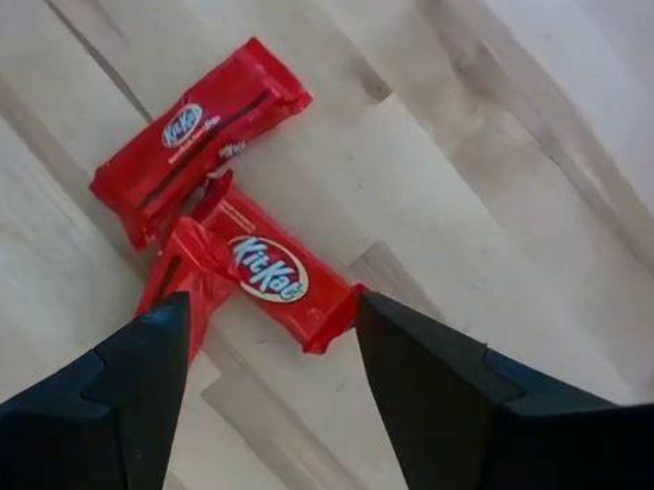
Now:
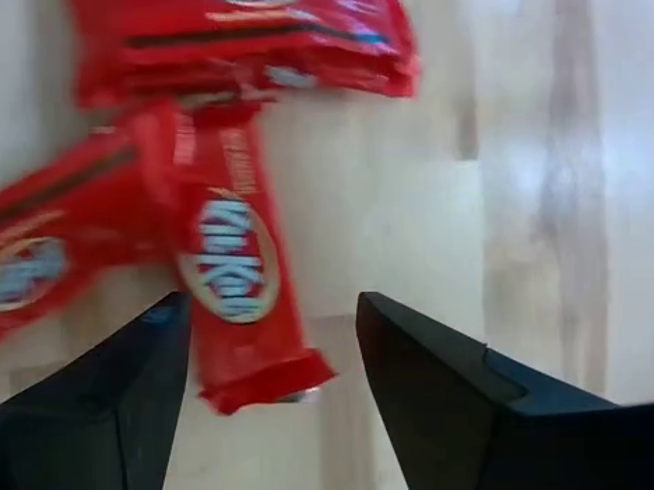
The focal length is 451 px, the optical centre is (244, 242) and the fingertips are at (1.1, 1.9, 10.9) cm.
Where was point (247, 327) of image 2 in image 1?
[303, 299]
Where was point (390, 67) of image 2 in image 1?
[284, 101]
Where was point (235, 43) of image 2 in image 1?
[191, 164]
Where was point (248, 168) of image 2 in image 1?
[243, 217]
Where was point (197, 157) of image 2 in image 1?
[212, 229]
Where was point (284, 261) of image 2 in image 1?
[300, 250]
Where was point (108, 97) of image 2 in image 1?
[151, 237]
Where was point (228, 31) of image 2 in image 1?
[183, 161]
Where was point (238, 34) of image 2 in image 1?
[189, 158]
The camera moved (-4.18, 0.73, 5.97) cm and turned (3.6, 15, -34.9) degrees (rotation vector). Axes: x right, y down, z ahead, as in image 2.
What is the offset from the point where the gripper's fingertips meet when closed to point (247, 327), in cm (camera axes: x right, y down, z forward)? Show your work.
Match in image 1: (303, 299)
Lens distortion: small
Corrected for the turn = (303, 299) rotated by (-3.6, -15, 34.9) degrees = (139, 316)
Disparity in x = 139 - 247 = -108 px
Pixels from centre = 139 - 244 = -105 px
Depth = (focal length * move right - pixels from centre * move ahead) / disparity = (451 * (-4.18) - (-105) * 5.97) / (-108) = (-1885.18 - (-626.85)) / (-108) = -1258.33 / (-108) = 11.7 cm
Right of the camera = (x - centre x) * depth / focal length = (247 - 244) * 11.7 / 451 = 0.1 cm
Down from the camera = (y - centre y) * depth / focal length = (327 - 242) * 11.7 / 451 = 2.2 cm
Offset = (right, down, depth) - fingertips = (0.1, 2.2, 11.7) - (1.1, 1.9, 10.9) = (-1.0, 0.3, 0.8) cm
Is that point where the fingertips would close? maybe
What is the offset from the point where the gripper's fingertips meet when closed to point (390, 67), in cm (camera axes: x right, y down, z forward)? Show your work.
Match in image 1: (284, 101)
Lens distortion: small
Corrected for the turn = (284, 101) rotated by (-3.6, -15, 34.9) degrees = (236, 144)
Disparity in x = 236 - 390 = -154 px
Pixels from centre = 236 - 244 = -8 px
Depth = (focal length * move right - pixels from centre * move ahead) / disparity = (451 * (-4.18) - (-8) * 5.97) / (-154) = (-1885.18 - (-47.76)) / (-154) = -1837.42 / (-154) = 11.9 cm
Right of the camera = (x - centre x) * depth / focal length = (390 - 244) * 11.9 / 451 = 3.9 cm
Down from the camera = (y - centre y) * depth / focal length = (67 - 242) * 11.9 / 451 = -4.6 cm
Offset = (right, down, depth) - fingertips = (3.9, -4.6, 11.9) - (1.1, 1.9, 10.9) = (2.8, -6.5, 1.0) cm
Is that point where the fingertips would close? no
